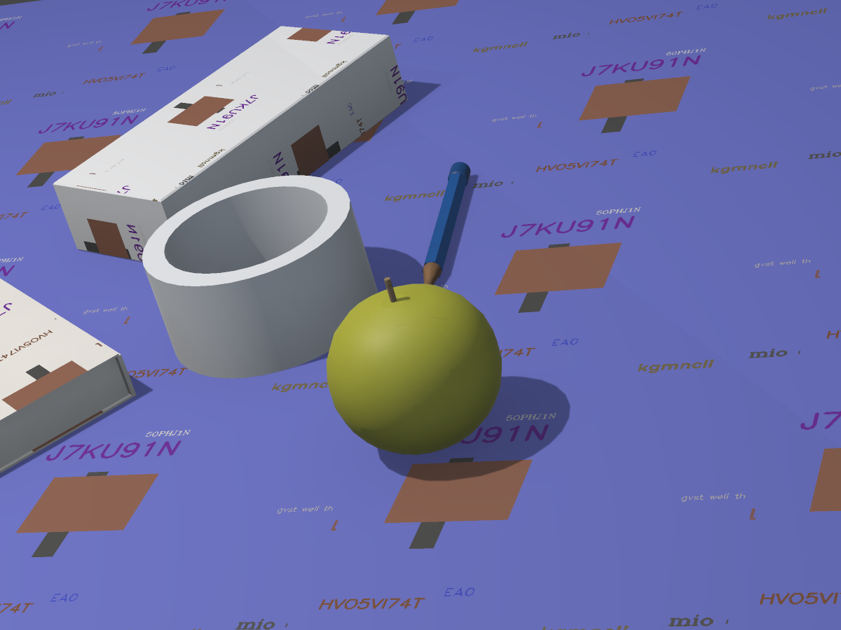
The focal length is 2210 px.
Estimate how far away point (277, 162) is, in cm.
111.3
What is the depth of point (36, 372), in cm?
97.5
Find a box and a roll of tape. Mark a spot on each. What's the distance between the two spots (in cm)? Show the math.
Box: pixel (233, 133), depth ≈ 110.3 cm
Roll of tape: pixel (265, 297), depth ≈ 95.0 cm
Offset in the image plane ≈ 8.7 cm
Depth offset = 110.3 - 95.0 = 15.3 cm
Straight-line distance = sqrt(offset in the image plane^2 + depth offset^2) = sqrt(8.7^2 + 15.3^2) = 17.6 cm
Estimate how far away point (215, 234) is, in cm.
102.4
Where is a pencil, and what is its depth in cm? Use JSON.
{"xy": [446, 222], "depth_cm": 102.9}
